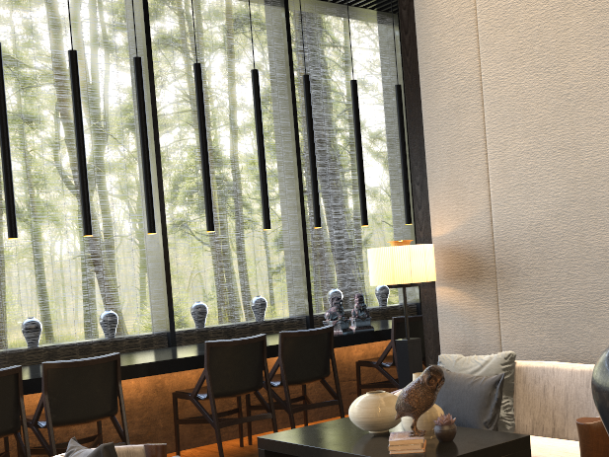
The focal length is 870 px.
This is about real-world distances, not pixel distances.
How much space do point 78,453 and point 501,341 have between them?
2.40 meters

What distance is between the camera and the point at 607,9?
407cm

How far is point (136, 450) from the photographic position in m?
3.60

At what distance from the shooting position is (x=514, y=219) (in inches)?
179

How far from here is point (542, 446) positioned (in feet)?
12.4

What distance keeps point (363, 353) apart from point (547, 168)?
11.1 ft

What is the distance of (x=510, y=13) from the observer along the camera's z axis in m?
4.55

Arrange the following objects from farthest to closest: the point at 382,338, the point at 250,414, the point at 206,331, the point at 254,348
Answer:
the point at 206,331
the point at 382,338
the point at 250,414
the point at 254,348

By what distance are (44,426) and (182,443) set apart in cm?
144

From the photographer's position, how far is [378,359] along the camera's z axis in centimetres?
673

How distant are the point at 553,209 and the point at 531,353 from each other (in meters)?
0.77

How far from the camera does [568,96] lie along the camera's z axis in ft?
14.0

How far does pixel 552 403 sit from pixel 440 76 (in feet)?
6.51

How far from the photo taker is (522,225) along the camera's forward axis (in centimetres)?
451

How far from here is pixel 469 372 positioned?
14.0 feet

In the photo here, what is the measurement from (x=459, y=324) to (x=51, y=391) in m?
2.36

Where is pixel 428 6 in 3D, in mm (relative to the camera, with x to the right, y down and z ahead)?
(714, -1266, 5041)

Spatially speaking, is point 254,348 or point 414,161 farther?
point 254,348

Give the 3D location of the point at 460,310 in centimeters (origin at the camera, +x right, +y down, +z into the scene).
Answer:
(89, 46, 489)

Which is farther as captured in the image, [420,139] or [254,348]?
[254,348]

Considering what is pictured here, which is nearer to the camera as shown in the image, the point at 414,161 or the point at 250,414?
the point at 414,161

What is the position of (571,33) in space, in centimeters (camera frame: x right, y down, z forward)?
(131, -95, 424)

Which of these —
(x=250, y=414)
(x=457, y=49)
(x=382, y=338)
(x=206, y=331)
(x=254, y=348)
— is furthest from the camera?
(x=206, y=331)
